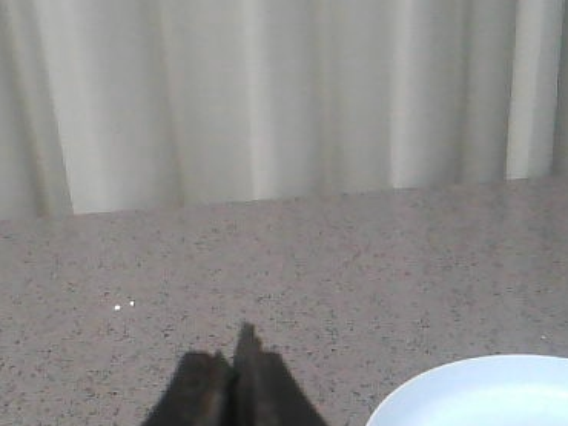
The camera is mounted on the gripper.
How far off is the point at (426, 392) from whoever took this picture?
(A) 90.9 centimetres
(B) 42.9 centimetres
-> B
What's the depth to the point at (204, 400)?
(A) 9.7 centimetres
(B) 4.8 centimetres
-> A
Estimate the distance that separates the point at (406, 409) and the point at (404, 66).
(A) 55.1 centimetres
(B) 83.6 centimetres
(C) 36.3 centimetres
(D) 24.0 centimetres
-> C
